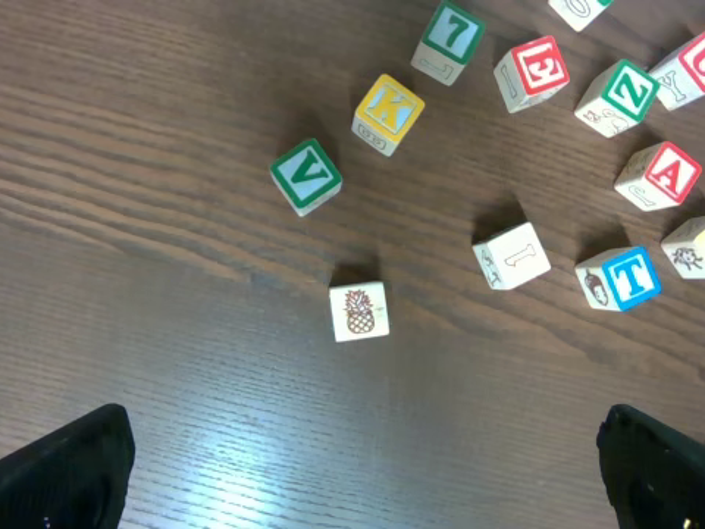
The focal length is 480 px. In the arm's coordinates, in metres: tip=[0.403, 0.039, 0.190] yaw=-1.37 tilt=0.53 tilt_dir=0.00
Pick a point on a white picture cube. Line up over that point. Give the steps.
White picture cube: at (510, 254)
Spot straight below the gripper: (320, 341)
Error right in the picture ≈ 0.105 m
Error up in the picture ≈ 0.052 m
Picture right, in the arm's axes = (cos(yaw), sin(yaw)) = (cos(-1.37), sin(-1.37)) = (0.199, -0.980)
Picture up, in the arm's axes = (-sin(yaw), cos(yaw)) = (0.980, 0.199)
Move = error right * picture right + error up * picture up = 0.105 * (0.199, -0.980) + 0.052 * (0.980, 0.199) = (0.072, -0.093) m
Target = tip + move = (0.403, 0.039) + (0.072, -0.093) = (0.475, -0.054) m
Length of the move = sqrt(0.072^2 + (-0.093)^2) = 0.118 m
Lined up before moving (within 0.02 m)? 0.118 >= 0.02, so no
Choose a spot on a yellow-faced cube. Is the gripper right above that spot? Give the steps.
Yellow-faced cube: at (389, 110)
Spot straight below the gripper: (320, 341)
Error right in the picture ≈ 0.035 m
Error up in the picture ≈ 0.132 m
Picture right, in the arm's axes = (cos(yaw), sin(yaw)) = (cos(-1.37), sin(-1.37)) = (0.199, -0.980)
Picture up, in the arm's axes = (-sin(yaw), cos(yaw)) = (0.980, 0.199)
Move = error right * picture right + error up * picture up = 0.035 * (0.199, -0.980) + 0.132 * (0.980, 0.199) = (0.136, -0.008) m
Target = tip + move = (0.403, 0.039) + (0.136, -0.008) = (0.539, 0.031) m
Length of the move = sqrt(0.136^2 + (-0.008)^2) = 0.136 m
Lined up (within 0.02 m)? 0.136 >= 0.02, so no
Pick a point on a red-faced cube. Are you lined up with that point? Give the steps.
Red-faced cube: at (532, 75)
Spot straight below the gripper: (320, 341)
Error right in the picture ≈ 0.120 m
Error up in the picture ≈ 0.157 m
Picture right, in the arm's axes = (cos(yaw), sin(yaw)) = (cos(-1.37), sin(-1.37)) = (0.199, -0.980)
Picture up, in the arm's axes = (-sin(yaw), cos(yaw)) = (0.980, 0.199)
Move = error right * picture right + error up * picture up = 0.120 * (0.199, -0.980) + 0.157 * (0.980, 0.199) = (0.178, -0.086) m
Target = tip + move = (0.403, 0.039) + (0.178, -0.086) = (0.581, -0.047) m
Length of the move = sqrt(0.178^2 + (-0.086)^2) = 0.198 m
Lined up (within 0.02 m)? 0.198 >= 0.02, so no
